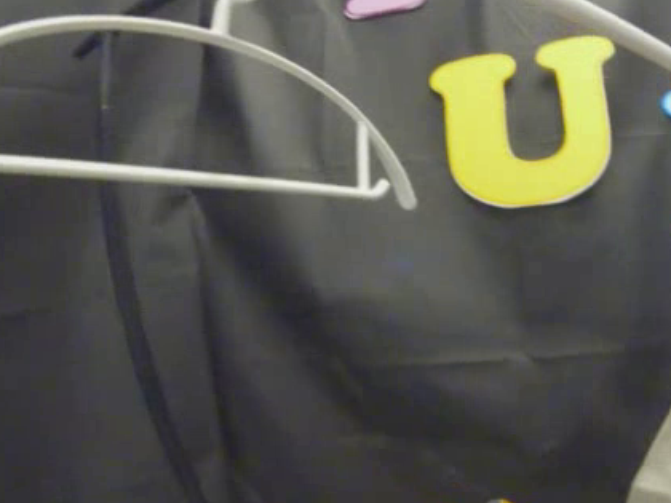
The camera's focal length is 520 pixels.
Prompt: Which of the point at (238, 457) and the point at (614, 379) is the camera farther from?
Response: point at (238, 457)

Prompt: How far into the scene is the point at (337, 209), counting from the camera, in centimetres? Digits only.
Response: 92.8

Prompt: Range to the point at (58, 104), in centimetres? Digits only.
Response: 81.2

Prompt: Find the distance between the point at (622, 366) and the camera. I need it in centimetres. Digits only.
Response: 68.8

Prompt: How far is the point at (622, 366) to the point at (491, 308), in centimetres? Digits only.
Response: 24.1

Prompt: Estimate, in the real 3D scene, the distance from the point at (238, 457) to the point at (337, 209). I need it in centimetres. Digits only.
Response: 61.9

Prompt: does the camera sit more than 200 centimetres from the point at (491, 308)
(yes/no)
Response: no

